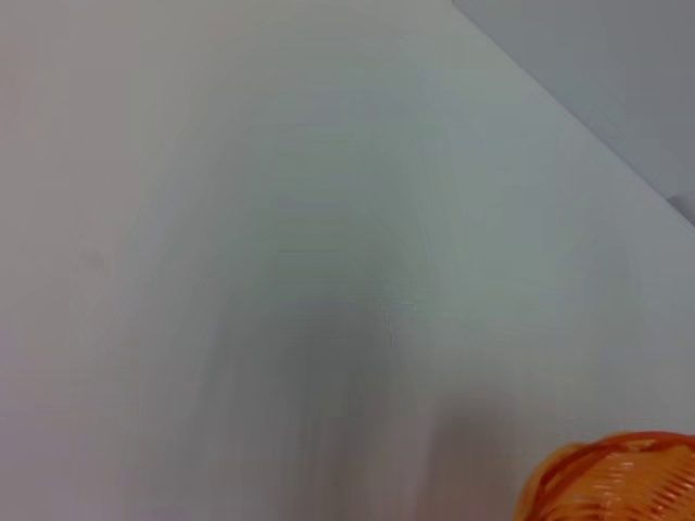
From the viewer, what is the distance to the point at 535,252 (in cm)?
34.5

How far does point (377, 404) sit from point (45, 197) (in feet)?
0.411

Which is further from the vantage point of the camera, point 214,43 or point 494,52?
point 494,52

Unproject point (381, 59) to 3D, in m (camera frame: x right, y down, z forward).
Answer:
(0.019, -0.092, 0.299)

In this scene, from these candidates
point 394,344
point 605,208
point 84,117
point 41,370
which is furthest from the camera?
point 605,208

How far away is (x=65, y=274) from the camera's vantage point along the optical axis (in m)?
0.169

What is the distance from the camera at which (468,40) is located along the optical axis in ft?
1.196

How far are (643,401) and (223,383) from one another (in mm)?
282

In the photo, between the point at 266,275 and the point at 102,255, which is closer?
the point at 102,255

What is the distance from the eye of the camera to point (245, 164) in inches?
8.74

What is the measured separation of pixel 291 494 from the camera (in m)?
0.195

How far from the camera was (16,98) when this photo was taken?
0.573 ft

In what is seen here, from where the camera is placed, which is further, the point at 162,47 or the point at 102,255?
the point at 162,47

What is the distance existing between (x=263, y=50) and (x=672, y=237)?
0.379 metres

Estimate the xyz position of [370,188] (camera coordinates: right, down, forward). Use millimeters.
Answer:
(12, -30, 265)

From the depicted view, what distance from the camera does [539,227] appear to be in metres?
0.356

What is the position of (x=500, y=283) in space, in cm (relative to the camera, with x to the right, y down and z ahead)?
(7.5, 0.9, 31.1)

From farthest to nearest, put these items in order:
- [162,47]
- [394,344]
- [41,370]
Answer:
[394,344] > [162,47] > [41,370]

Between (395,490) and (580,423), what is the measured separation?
0.138 meters

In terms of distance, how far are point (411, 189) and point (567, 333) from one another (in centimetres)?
12.4

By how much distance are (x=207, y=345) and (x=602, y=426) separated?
0.232 meters

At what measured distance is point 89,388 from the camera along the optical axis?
0.164 metres

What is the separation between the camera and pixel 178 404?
17.9 cm
